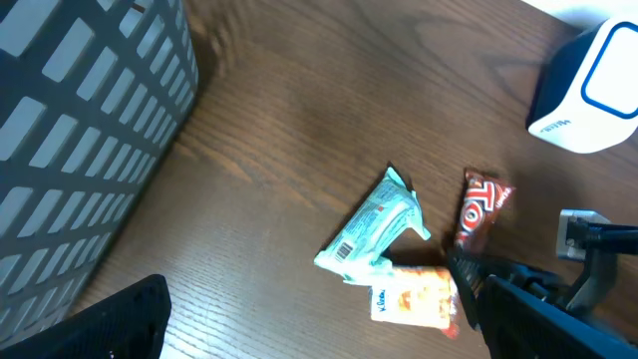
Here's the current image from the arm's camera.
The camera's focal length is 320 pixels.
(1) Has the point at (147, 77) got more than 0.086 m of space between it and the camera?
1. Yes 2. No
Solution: 1
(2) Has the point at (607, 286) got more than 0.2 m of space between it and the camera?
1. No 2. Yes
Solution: 2
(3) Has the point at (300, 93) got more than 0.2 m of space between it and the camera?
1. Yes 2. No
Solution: 1
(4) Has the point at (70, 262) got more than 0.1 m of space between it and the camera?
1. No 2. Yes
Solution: 2
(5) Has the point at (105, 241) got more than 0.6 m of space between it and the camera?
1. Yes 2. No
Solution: 2
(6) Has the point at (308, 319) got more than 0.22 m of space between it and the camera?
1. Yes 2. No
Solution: 1
